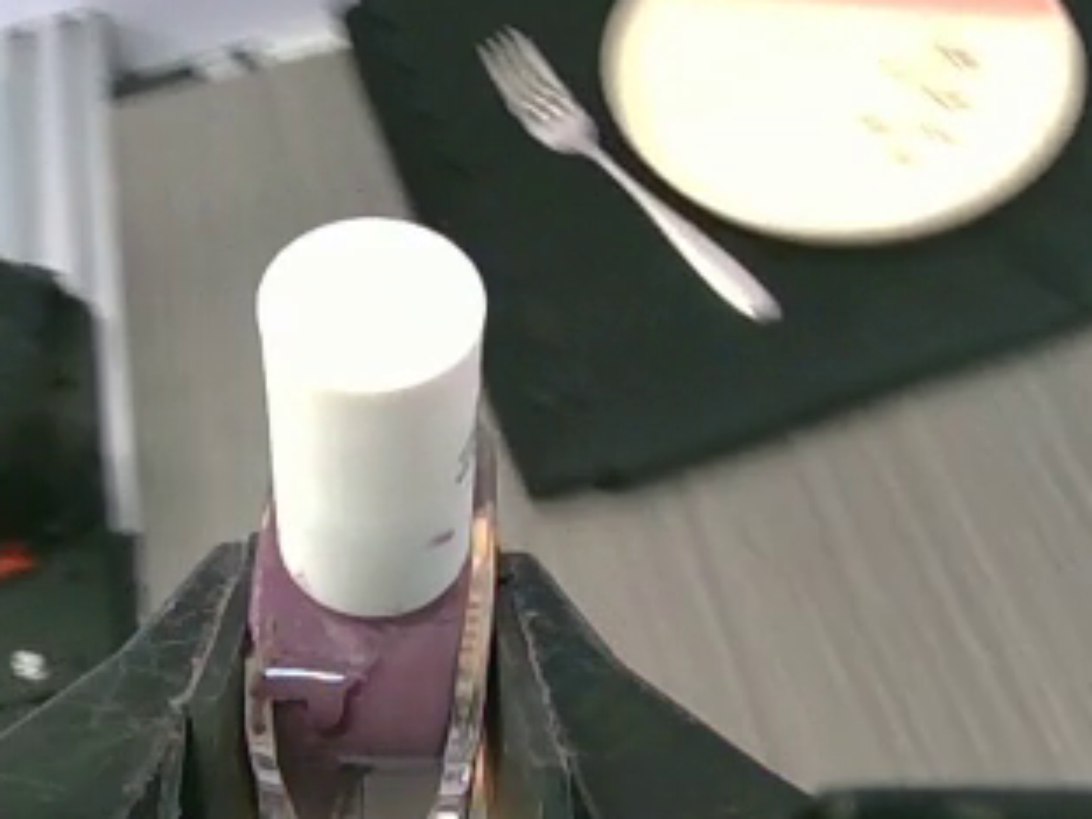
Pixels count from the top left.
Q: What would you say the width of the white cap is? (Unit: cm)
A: 1.5cm
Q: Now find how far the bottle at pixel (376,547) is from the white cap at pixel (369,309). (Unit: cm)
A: 2.1cm
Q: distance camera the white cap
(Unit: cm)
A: 9.5cm
